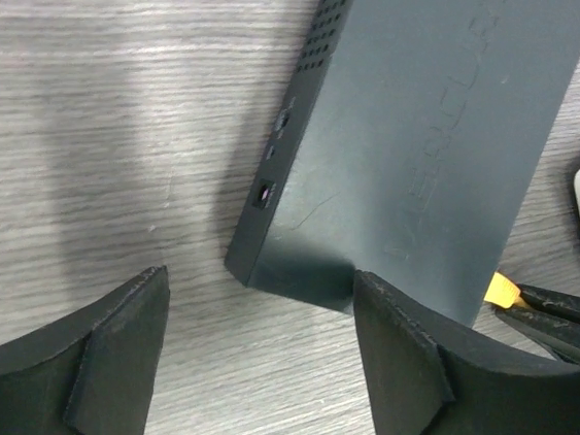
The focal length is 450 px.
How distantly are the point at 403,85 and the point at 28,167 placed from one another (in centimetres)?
11.8

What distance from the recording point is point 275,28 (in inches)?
5.94

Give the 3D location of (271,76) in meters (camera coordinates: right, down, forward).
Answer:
(-0.007, -0.048, 0.153)

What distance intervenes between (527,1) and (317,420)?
0.582 ft

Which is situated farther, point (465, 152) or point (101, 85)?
point (465, 152)

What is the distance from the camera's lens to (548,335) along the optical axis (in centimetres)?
19.7

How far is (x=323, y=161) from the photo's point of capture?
0.139 m

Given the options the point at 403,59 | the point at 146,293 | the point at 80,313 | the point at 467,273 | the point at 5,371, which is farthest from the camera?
the point at 467,273

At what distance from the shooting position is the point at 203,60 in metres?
0.143

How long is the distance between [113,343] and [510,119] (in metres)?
0.151

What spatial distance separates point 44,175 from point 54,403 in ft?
0.273

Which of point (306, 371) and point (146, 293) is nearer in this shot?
point (146, 293)

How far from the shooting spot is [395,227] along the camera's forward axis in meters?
0.153

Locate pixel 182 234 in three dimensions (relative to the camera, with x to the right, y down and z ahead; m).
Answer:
(-0.037, 0.006, 0.150)

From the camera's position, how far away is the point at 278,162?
0.143 m

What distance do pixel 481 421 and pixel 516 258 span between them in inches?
6.97

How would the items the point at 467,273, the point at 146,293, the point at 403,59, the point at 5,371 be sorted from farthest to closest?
the point at 467,273 > the point at 403,59 > the point at 146,293 > the point at 5,371

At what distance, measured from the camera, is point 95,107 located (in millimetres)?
132

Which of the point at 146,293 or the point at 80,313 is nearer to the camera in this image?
the point at 80,313

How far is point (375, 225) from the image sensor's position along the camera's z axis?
0.493ft

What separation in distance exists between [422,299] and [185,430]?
10.1cm

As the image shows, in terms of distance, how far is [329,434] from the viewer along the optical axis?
191mm

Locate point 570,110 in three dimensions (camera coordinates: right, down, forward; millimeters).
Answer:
(132, -50, 216)
